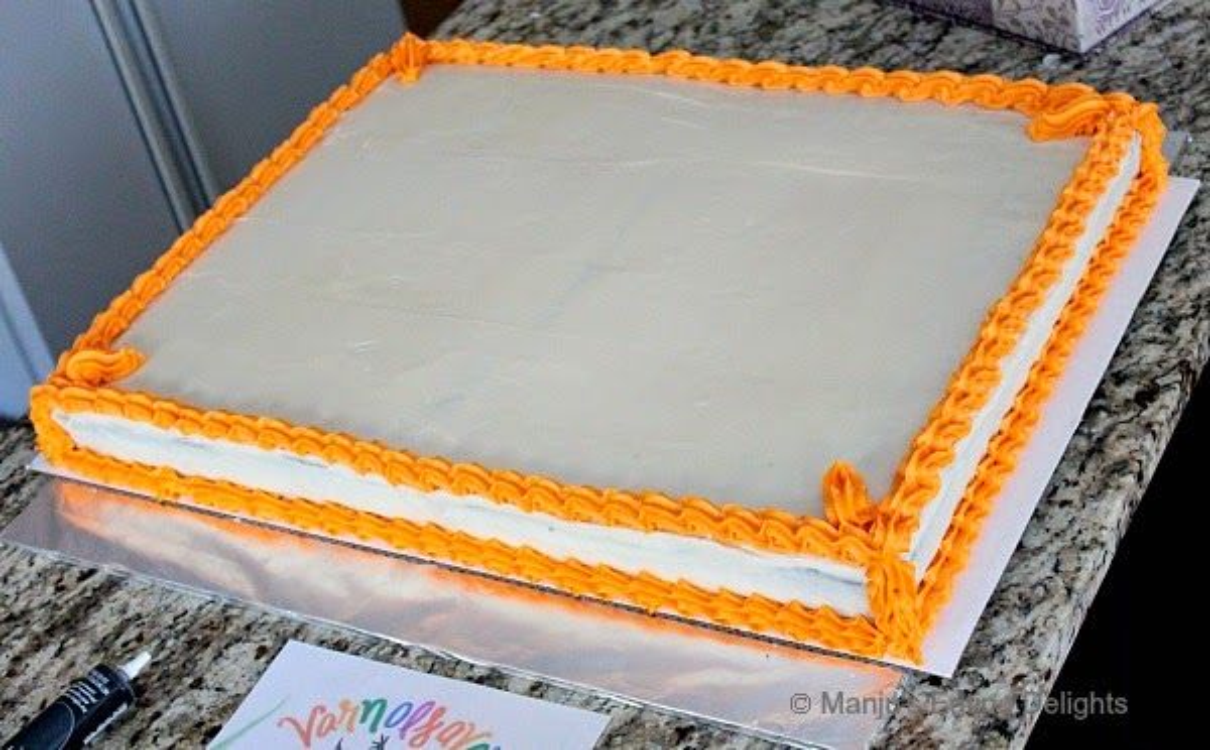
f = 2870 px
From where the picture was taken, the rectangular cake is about 1.30 meters away.
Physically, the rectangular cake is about 0.49 meters in length.
